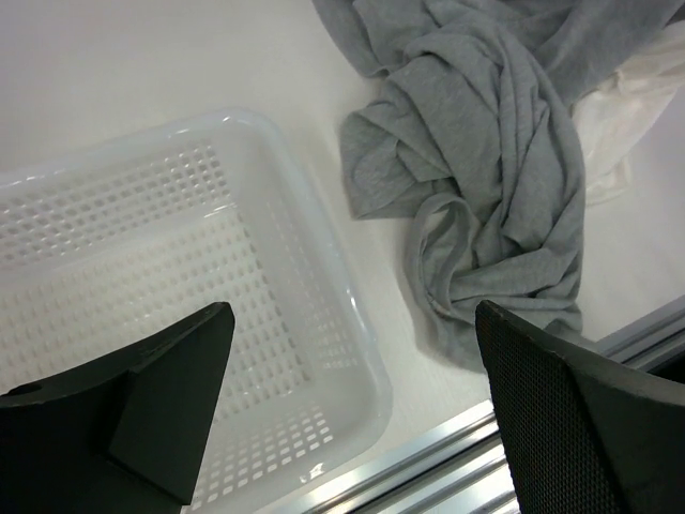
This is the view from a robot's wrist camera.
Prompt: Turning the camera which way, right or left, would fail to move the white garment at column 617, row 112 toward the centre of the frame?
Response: left

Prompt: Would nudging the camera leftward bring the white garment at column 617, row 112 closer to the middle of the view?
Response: no

